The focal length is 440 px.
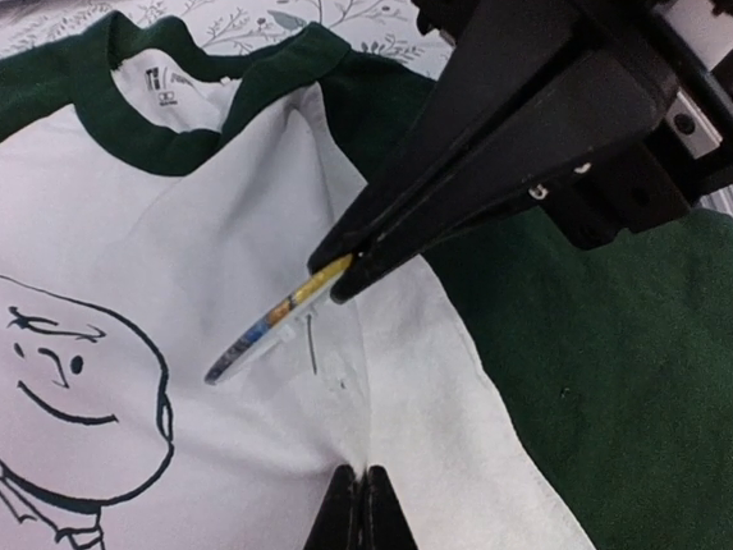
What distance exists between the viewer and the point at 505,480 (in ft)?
0.424

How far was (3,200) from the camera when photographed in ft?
0.488

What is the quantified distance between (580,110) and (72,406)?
0.167m

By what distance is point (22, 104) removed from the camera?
0.178 m

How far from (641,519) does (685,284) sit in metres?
0.113

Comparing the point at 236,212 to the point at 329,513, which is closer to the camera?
the point at 329,513

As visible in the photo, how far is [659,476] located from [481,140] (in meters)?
0.146

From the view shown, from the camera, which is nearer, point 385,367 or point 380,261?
point 380,261

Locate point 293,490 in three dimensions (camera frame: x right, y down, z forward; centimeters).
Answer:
(-2.2, 6.5, 12.0)

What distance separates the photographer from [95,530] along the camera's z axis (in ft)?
0.338

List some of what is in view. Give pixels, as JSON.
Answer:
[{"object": "brooch", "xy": [267, 329]}]

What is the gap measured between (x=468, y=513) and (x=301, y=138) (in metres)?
0.155

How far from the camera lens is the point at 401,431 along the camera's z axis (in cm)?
13.4

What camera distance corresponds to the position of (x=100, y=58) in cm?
19.7

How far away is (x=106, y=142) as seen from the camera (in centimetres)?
17.1

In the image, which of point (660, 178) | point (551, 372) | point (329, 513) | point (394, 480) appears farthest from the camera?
point (551, 372)

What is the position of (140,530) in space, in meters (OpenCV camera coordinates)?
(-0.069, 0.079, 0.106)

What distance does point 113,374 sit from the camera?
0.420ft
